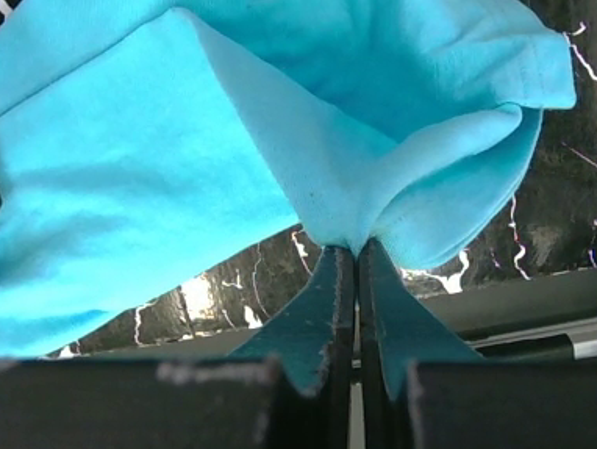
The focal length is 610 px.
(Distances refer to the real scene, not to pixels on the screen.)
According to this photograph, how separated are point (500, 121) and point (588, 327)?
195mm

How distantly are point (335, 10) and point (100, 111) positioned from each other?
116 millimetres

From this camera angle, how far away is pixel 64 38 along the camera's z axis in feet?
0.885

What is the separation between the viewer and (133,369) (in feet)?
0.118

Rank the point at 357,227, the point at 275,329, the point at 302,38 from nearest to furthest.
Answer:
the point at 275,329
the point at 357,227
the point at 302,38

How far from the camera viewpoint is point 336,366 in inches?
3.01

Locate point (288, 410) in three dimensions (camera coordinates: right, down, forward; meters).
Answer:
(-0.001, 0.013, 0.043)

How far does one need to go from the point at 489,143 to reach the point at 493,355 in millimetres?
182

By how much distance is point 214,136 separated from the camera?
278 millimetres

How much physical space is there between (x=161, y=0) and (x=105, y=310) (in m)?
0.146

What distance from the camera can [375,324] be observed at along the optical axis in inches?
3.68

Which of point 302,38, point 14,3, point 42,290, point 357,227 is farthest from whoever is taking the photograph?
point 42,290

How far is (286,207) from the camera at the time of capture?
0.927 feet

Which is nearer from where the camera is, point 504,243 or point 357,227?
point 357,227

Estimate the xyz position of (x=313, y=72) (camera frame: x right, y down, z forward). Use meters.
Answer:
(0.006, -0.062, 0.248)

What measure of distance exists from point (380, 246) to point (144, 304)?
21.2 cm

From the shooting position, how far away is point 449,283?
31.2 cm

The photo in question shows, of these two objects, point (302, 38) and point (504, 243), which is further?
point (504, 243)

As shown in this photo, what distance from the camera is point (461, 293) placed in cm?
31.5

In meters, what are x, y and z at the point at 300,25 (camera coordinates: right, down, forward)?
(0.001, -0.080, 0.242)

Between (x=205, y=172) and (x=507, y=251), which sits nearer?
(x=205, y=172)

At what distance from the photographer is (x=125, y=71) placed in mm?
271
